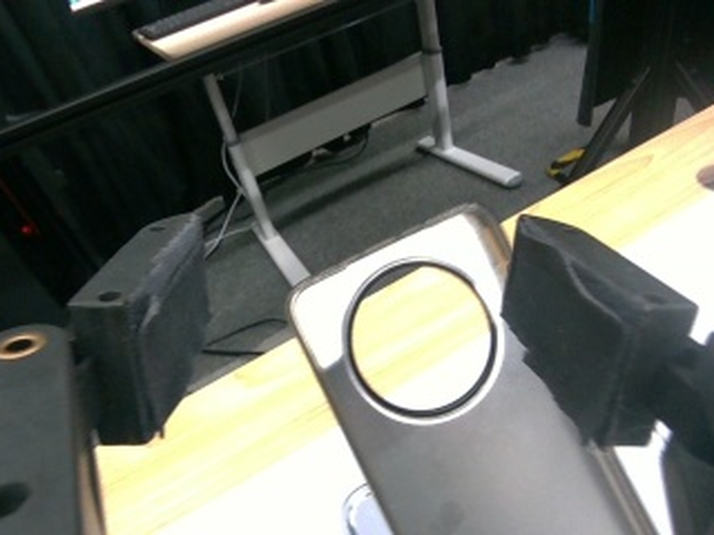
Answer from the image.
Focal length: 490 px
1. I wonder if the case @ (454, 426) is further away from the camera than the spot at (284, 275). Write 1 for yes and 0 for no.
0
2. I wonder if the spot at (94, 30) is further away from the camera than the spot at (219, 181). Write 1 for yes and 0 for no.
0
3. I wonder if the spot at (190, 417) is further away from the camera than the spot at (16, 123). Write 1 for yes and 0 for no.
0
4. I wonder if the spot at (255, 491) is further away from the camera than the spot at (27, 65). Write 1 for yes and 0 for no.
0
